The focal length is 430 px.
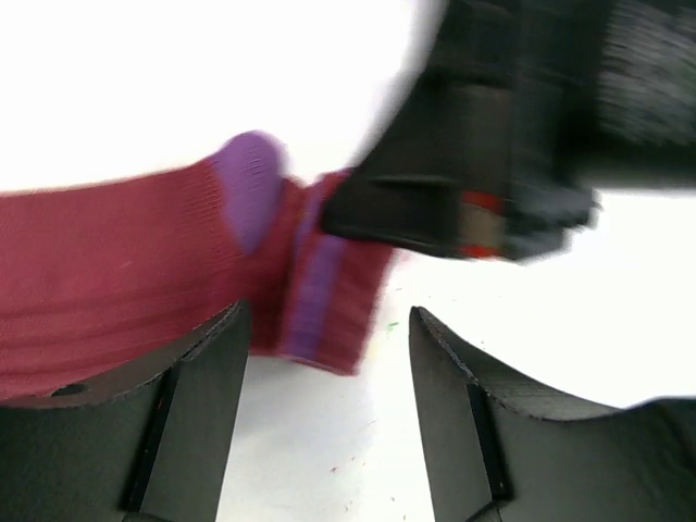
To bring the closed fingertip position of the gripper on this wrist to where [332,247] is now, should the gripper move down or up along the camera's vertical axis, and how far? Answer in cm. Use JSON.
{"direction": "up", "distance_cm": 2.5}

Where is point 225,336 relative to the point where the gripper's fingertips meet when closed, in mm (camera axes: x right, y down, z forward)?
(-28, 3, -31)

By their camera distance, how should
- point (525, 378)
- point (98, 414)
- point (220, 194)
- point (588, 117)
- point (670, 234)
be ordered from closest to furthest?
point (98, 414) → point (525, 378) → point (588, 117) → point (220, 194) → point (670, 234)

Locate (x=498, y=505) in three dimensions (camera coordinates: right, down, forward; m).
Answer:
(0.025, 0.039, 0.069)

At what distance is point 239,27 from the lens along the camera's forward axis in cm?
19.5

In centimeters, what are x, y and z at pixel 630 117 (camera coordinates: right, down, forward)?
(6.8, -3.5, 10.0)

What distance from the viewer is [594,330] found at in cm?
31.9

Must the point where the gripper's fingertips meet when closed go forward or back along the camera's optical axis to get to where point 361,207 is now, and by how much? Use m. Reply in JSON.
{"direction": "forward", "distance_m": 0.022}

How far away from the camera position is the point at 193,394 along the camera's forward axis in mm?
94

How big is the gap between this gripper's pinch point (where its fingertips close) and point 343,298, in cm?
2.7

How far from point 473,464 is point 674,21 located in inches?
4.08

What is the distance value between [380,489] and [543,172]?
191mm

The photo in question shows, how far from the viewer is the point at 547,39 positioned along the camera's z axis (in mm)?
104

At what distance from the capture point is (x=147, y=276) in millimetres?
168

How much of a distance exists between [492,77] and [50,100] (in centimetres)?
16.0

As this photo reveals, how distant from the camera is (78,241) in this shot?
0.16 m

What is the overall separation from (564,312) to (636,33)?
24.0 centimetres

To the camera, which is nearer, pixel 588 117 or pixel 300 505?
pixel 588 117

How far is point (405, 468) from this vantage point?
237 mm

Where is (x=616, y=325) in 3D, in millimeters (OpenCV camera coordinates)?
(212, 49, 331)

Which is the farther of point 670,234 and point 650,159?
point 670,234

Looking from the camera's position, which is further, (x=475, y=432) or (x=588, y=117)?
(x=588, y=117)

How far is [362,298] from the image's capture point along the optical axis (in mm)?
182

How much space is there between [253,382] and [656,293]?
34.8 centimetres

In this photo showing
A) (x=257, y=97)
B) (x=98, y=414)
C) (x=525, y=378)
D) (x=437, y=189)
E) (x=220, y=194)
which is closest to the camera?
(x=98, y=414)

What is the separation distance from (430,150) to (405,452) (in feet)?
0.56

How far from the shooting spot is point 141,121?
0.576ft
